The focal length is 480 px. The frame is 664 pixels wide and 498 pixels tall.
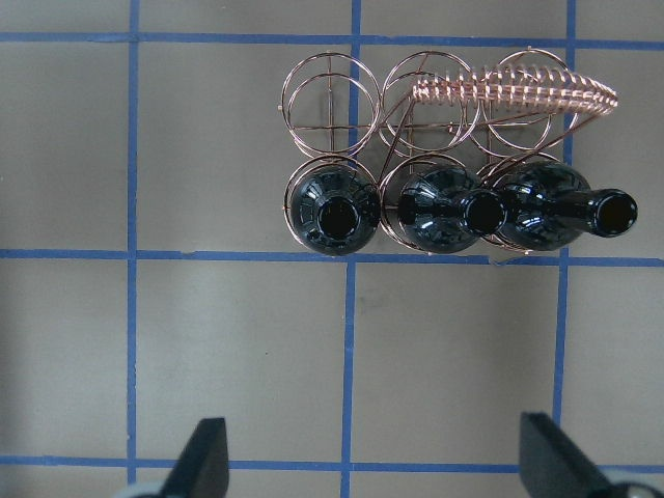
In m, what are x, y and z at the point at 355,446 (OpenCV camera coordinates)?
(0.024, 0.224, 0.547)

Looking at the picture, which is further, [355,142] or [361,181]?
[355,142]

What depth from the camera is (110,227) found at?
535mm

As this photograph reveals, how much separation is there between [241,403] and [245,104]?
1.092 feet

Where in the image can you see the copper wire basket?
(327, 93)

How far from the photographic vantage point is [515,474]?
0.549 meters

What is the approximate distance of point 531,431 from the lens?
0.136m

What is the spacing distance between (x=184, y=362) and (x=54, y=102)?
1.052ft

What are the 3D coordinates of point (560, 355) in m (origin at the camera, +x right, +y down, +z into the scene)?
(0.255, 0.120, 0.543)

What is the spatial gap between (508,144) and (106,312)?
1.586 ft

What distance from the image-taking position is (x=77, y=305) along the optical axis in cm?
53.9

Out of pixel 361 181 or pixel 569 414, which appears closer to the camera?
pixel 361 181

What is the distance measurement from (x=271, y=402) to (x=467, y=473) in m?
0.238

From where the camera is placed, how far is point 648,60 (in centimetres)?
52.7

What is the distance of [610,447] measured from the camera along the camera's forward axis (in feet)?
1.797

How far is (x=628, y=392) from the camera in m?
0.545

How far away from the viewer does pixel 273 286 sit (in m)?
0.538
